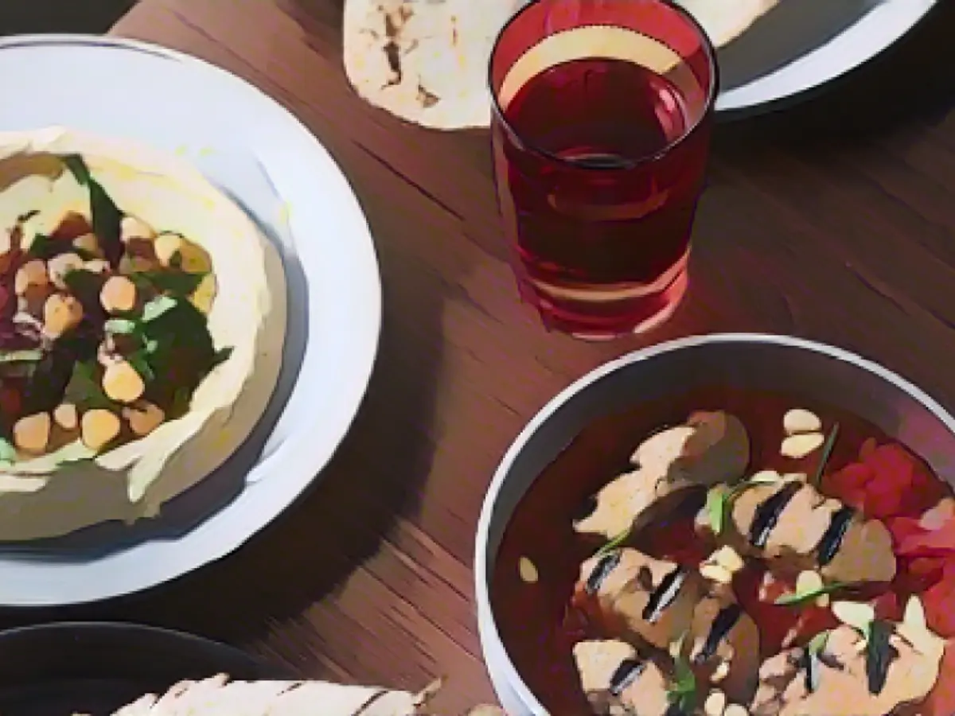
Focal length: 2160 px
Before I go further, how long is the green herb garnish @ (99, 209)? Answer: 3.9cm
How far away from the viewer does the green herb garnish @ (99, 209) sit? Answer: 71.4cm
